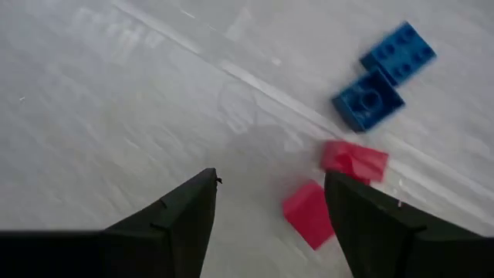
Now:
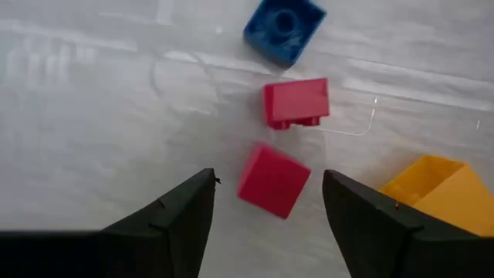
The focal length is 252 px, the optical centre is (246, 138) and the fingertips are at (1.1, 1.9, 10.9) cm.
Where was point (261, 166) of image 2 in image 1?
[311, 201]
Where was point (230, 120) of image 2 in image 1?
[292, 155]
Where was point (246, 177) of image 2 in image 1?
[296, 203]
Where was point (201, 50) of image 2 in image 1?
[285, 91]
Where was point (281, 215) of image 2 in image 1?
[312, 246]
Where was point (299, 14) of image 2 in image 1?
[382, 97]
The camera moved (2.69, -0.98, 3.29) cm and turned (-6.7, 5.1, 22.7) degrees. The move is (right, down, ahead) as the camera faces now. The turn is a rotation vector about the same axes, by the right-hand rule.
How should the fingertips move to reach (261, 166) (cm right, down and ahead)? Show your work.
Same point in image 1: (311, 201)
Lens distortion: small
With the camera's turn undone = (311, 201) rotated by (6.7, -5.1, -22.7) degrees = (300, 146)
Shift in x = 300 - 261 = 39 px
Pixels from centre = 300 - 246 = 54 px
Depth = (focal length × move right - pixels from centre × move ahead) / shift = (252 × 2.69 - 54 × 3.29) / 39 = (677.88 - 177.66) / 39 = 500.22 / 39 = 12.8 cm
Right of the camera = (x - centre x) × depth / focal length = (261 - 246) × 12.8 / 252 = 0.8 cm
Down from the camera = (y - centre y) × depth / focal length = (166 - 138) × 12.8 / 252 = 1.4 cm
From the fingertips = (right, down, depth) - fingertips = (0.8, 1.4, 12.8) - (1.1, 1.9, 10.9) = (-0.3, -0.5, 1.9) cm
Between the fingers? no
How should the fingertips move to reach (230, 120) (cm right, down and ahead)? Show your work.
Same point in image 1: (292, 155)
Lens distortion: small
With the camera's turn undone = (292, 155) rotated by (6.7, -5.1, -22.7) degrees = (267, 112)
Shift in x = 267 - 230 = 37 px
Pixels from centre = 267 - 246 = 21 px
Depth = (focal length × move right - pixels from centre × move ahead) / shift = (252 × 2.69 - 21 × 3.29) / 37 = (677.88 - 69.09) / 37 = 608.79 / 37 = 16.5 cm
Right of the camera = (x - centre x) × depth / focal length = (230 - 246) × 16.5 / 252 = -1.0 cm
Down from the camera = (y - centre y) × depth / focal length = (120 - 138) × 16.5 / 252 = -1.2 cm
From the fingertips = (right, down, depth) - fingertips = (-1.0, -1.2, 16.5) - (1.1, 1.9, 10.9) = (-2.1, -3.1, 5.6) cm
Between the fingers? no
